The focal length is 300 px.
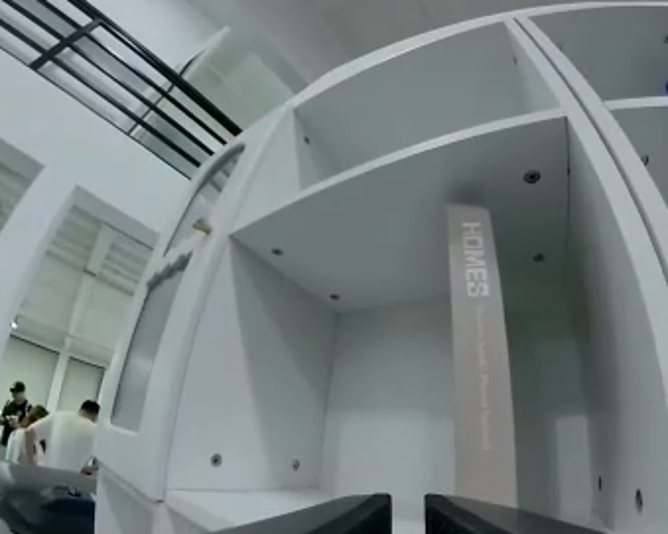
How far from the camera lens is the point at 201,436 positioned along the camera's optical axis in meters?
0.292

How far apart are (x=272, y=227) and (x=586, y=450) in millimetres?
459

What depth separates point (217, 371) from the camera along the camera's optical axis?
1.102 feet

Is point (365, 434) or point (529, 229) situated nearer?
point (529, 229)

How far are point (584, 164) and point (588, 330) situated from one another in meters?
0.166

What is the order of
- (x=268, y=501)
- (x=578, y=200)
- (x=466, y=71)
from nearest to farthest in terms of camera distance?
(x=578, y=200), (x=268, y=501), (x=466, y=71)

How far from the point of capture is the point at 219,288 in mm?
373

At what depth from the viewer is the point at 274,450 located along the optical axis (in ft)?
1.161

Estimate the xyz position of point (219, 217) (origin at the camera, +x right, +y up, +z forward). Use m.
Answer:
(-0.160, 0.071, 0.432)

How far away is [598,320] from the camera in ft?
0.624

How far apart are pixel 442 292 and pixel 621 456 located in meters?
0.334

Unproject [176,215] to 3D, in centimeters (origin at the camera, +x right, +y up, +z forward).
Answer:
(-33.7, 11.7, 64.6)

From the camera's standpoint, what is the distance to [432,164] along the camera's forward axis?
0.273 metres

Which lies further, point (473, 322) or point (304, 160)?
point (304, 160)

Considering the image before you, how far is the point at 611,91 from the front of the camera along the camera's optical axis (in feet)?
1.162

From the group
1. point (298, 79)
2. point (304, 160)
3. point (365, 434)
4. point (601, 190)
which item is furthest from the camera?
point (298, 79)

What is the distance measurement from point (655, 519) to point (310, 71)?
4.227 metres

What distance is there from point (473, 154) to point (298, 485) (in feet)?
1.515

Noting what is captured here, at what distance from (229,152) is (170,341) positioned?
1.455 ft

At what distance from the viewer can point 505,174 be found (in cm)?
25.6

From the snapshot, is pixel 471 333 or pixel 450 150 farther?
pixel 450 150

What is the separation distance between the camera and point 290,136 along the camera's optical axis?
0.565 m

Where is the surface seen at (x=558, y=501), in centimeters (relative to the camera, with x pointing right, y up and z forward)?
(23.4, -24.6, 19.3)
